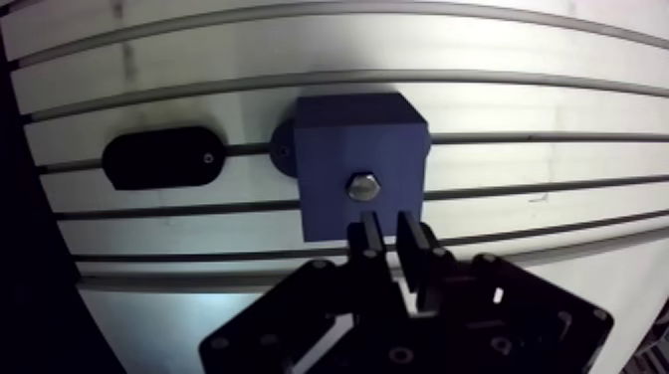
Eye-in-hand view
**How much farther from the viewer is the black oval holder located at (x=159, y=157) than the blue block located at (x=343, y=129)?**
About 6.2 cm

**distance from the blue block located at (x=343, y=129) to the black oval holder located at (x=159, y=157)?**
About 14.6 cm

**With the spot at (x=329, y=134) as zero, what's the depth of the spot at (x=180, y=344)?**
About 16.4 cm

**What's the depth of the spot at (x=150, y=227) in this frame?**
About 31.3 cm

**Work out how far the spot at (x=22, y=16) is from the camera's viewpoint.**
About 21.6 cm

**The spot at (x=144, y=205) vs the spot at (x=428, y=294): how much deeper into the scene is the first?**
About 17.2 cm

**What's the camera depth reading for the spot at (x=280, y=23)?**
About 23.9 cm

